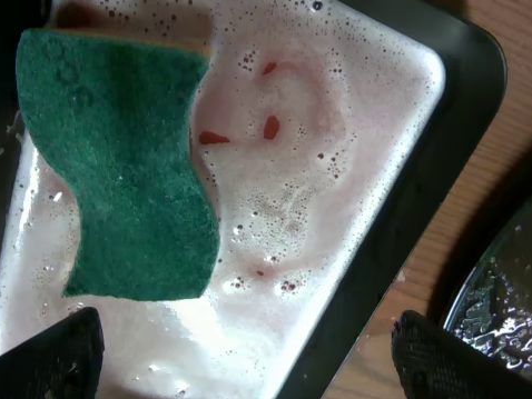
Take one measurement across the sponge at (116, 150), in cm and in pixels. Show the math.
True size ≈ 11.4 cm
Opposite edges: (109, 38), (126, 298)
Size in the image = √((126 − 109)² + (298 − 38)²) = 261 px
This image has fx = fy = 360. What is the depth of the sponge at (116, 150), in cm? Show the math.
Distance = focal length × true size / size in the image = 360 × 11.4 / 261 = 15.7 cm
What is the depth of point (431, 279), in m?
0.232
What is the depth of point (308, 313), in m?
0.227
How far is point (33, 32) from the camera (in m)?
0.125
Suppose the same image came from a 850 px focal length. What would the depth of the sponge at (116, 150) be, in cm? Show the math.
Distance = focal length × true size / size in the image = 850 × 11.4 / 261 = 37.1 cm
